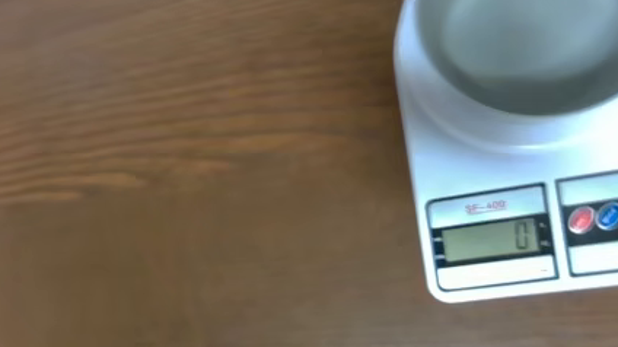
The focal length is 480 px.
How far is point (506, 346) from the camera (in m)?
0.283
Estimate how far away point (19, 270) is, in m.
0.382
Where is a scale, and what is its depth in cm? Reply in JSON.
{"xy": [563, 199], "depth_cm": 26.5}
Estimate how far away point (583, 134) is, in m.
0.262
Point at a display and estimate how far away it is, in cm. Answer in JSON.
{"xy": [502, 238], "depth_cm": 27.4}
